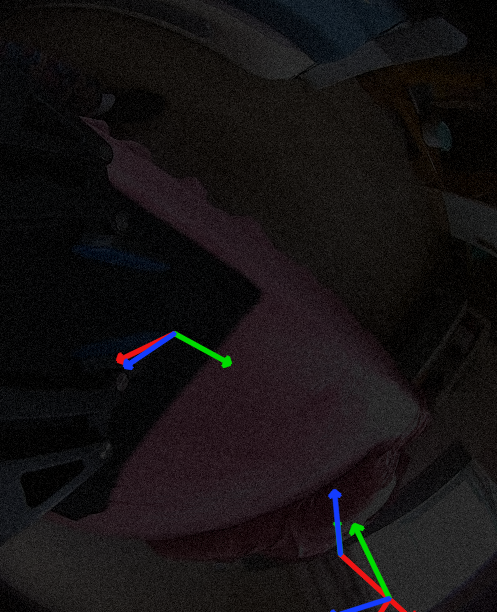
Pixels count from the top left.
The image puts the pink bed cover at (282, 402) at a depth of 24.8cm.
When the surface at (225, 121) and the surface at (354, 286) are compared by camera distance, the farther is the surface at (354, 286).
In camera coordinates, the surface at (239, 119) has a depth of 47.1cm.
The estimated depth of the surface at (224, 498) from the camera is 39.0cm.
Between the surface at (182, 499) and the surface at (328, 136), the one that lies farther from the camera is the surface at (328, 136).
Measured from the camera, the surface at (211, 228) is 17.0cm away.
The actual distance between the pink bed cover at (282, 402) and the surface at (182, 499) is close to 34.5cm.
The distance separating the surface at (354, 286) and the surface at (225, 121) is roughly 69.6cm.
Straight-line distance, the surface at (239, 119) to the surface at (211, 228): 50.8cm.
